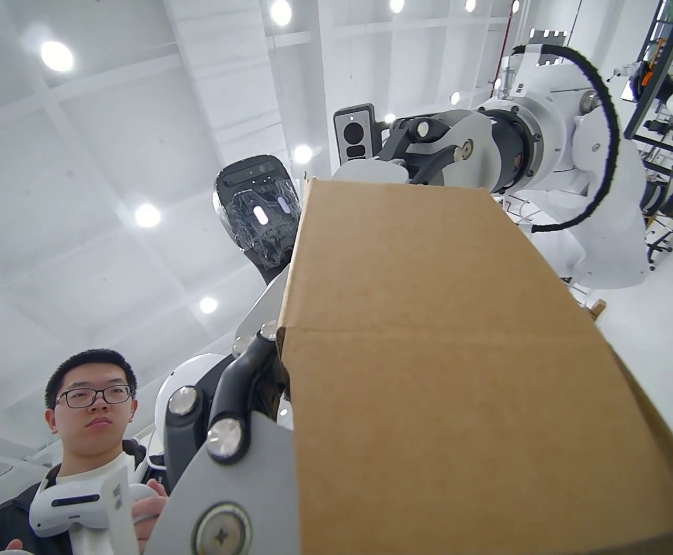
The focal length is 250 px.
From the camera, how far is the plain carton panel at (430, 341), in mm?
Maybe 58 mm.
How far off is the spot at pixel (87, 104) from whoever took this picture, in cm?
274.4 cm, roughly.
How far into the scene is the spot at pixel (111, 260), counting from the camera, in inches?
137.2 in or so.
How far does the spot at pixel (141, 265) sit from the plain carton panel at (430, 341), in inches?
About 178.9 in, straight-line.
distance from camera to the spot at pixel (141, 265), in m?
Roughly 3.706 m from the viewpoint.
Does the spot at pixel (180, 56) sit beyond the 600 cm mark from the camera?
Nope
